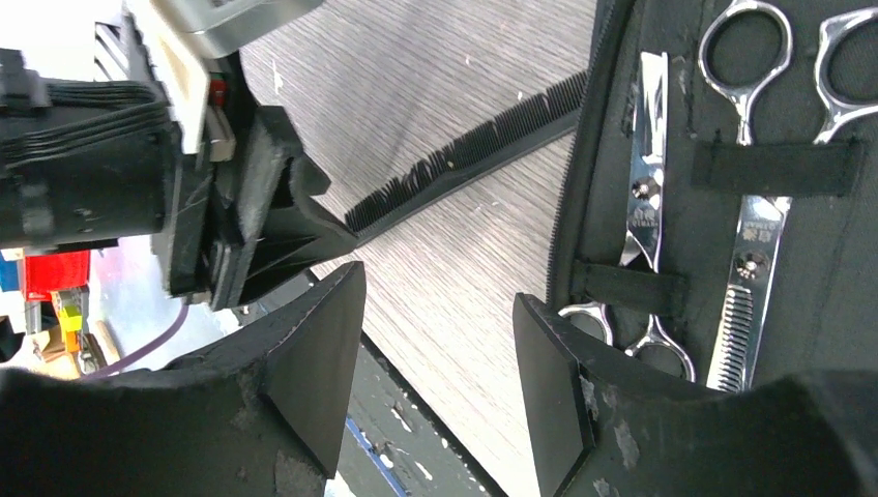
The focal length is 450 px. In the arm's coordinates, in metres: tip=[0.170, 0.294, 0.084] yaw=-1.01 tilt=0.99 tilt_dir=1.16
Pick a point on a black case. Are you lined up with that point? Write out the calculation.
Black case: pixel (821, 333)
Where the gripper would land if lowered vertically: (538, 272)
Error right in the image ~ 0.100 m
Error up in the image ~ -0.006 m
Image right, in the arm's axes = (cos(yaw), sin(yaw)) = (cos(-1.01), sin(-1.01)) = (0.532, -0.847)
Image up, in the arm's axes = (-sin(yaw), cos(yaw)) = (0.847, 0.532)
Move = error right * image right + error up * image up = 0.100 * (0.532, -0.847) + (-0.006) * (0.847, 0.532) = (0.048, -0.088) m
Goal = tip + move = (0.170, 0.294) + (0.048, -0.088) = (0.218, 0.206) m
Distance to move = sqrt(0.048**2 + (-0.088)**2) = 0.100 m
Lined up (within 0.02 m)? 0.100 >= 0.02, so no
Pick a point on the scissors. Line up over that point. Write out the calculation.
Scissors: pixel (760, 222)
Where the gripper would land if lowered vertically: (538, 272)
Error right in the image ~ 0.082 m
Error up in the image ~ 0.027 m
Image right, in the arm's axes = (cos(yaw), sin(yaw)) = (cos(-1.01), sin(-1.01)) = (0.532, -0.847)
Image up, in the arm's axes = (-sin(yaw), cos(yaw)) = (0.847, 0.532)
Move = error right * image right + error up * image up = 0.082 * (0.532, -0.847) + 0.027 * (0.847, 0.532) = (0.066, -0.055) m
Goal = tip + move = (0.170, 0.294) + (0.066, -0.055) = (0.236, 0.239) m
Distance to move = sqrt(0.066**2 + (-0.055)**2) = 0.086 m
Already lined up (within 0.02 m)? 0.086 >= 0.02, so no
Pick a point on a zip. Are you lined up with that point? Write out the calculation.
Zip: pixel (602, 67)
Where the gripper would land if lowered vertically: (538, 272)
Error right in the image ~ 0.031 m
Error up in the image ~ 0.081 m
Image right, in the arm's axes = (cos(yaw), sin(yaw)) = (cos(-1.01), sin(-1.01)) = (0.532, -0.847)
Image up, in the arm's axes = (-sin(yaw), cos(yaw)) = (0.847, 0.532)
Move = error right * image right + error up * image up = 0.031 * (0.532, -0.847) + 0.081 * (0.847, 0.532) = (0.085, 0.017) m
Goal = tip + move = (0.170, 0.294) + (0.085, 0.017) = (0.255, 0.311) m
Distance to move = sqrt(0.085**2 + 0.017**2) = 0.087 m
Lined up (within 0.02 m)? 0.087 >= 0.02, so no
